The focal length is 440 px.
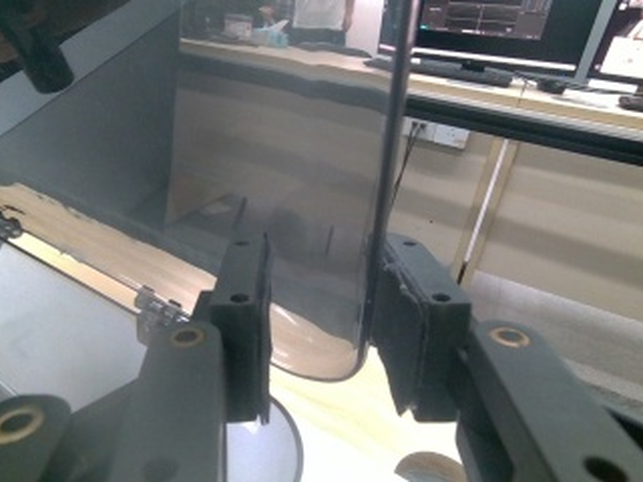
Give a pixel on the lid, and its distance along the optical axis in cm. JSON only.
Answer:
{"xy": [282, 151], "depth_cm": 9.4}

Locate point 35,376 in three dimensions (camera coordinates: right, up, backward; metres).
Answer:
(-0.137, -0.065, -0.197)

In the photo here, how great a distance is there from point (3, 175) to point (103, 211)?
60 mm

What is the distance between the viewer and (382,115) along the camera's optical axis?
0.08 metres

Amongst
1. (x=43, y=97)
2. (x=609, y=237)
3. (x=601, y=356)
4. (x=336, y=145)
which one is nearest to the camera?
(x=336, y=145)

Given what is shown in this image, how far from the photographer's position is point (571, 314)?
158.3cm

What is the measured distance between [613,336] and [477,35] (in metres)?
1.08

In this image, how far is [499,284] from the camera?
148.4 cm

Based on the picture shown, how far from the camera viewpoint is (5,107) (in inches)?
6.16

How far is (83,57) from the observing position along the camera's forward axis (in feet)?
0.40

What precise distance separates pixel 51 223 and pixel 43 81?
57 mm

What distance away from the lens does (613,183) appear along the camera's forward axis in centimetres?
109.8

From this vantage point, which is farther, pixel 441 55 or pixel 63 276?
pixel 441 55

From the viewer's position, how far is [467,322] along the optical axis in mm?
76

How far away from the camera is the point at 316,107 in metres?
0.09

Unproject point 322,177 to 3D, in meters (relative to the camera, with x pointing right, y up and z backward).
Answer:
(0.000, 0.013, -0.091)

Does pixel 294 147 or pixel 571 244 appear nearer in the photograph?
pixel 294 147
